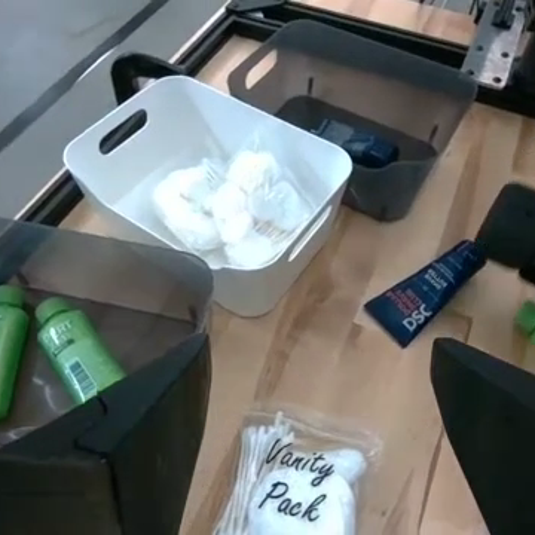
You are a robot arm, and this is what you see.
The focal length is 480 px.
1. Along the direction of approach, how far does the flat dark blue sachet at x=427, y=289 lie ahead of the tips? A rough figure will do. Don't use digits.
twenty-six centimetres
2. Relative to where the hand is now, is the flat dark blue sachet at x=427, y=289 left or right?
right
